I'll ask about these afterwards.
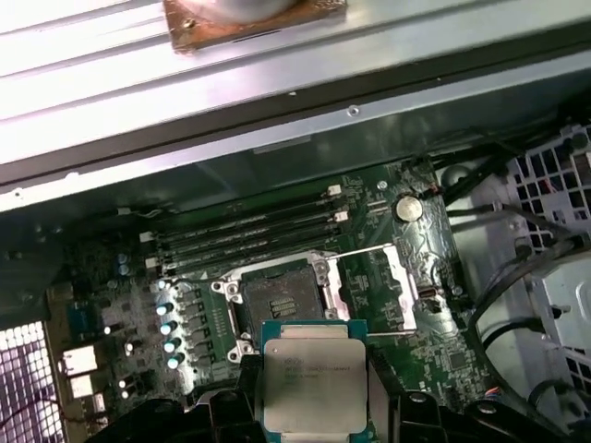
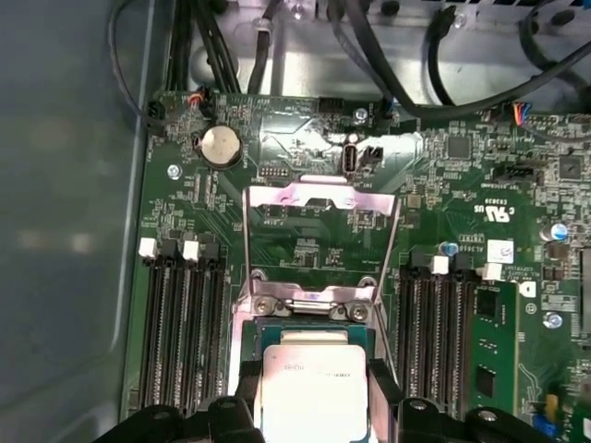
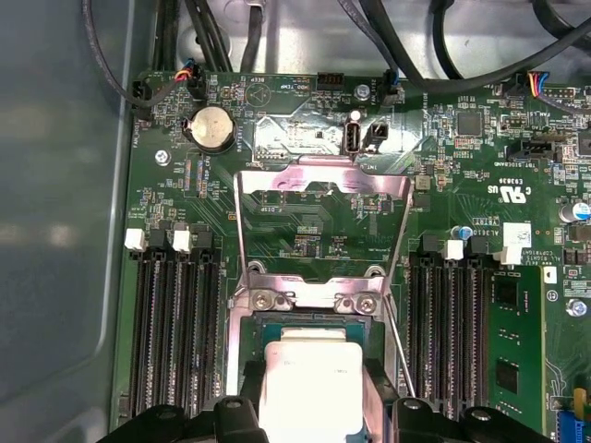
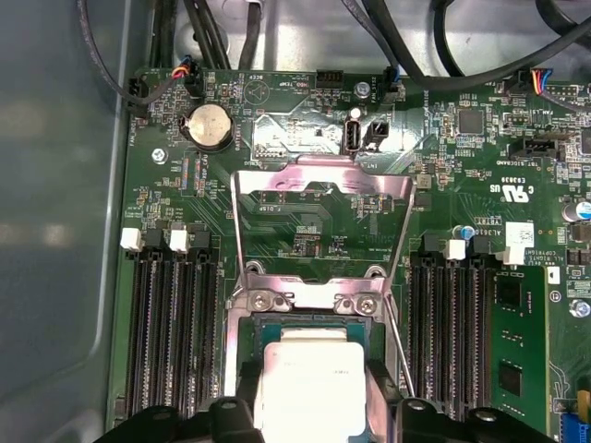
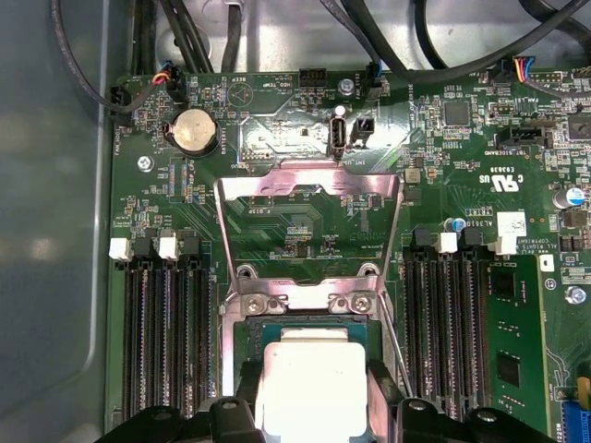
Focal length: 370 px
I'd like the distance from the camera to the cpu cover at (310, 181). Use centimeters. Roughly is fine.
17
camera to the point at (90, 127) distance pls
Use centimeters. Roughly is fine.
16
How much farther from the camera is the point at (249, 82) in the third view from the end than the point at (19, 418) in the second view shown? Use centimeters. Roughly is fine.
6
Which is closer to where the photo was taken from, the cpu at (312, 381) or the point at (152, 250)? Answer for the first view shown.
cpu at (312, 381)
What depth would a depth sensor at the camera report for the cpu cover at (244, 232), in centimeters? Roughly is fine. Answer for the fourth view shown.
17
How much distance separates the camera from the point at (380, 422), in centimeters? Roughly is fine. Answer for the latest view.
12
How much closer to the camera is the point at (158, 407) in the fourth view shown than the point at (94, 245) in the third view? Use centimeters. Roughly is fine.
5
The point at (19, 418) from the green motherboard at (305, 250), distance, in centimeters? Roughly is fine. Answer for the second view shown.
13
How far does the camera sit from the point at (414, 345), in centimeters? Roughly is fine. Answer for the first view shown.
28
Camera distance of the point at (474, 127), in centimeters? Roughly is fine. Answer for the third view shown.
17
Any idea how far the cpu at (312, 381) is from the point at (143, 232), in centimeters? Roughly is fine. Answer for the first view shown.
20
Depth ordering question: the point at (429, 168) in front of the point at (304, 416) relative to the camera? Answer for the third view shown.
No
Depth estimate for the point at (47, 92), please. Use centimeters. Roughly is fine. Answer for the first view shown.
32
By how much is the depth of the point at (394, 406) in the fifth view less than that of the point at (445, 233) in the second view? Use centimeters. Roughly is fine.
7
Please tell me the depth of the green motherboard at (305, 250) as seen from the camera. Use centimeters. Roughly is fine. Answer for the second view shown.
19
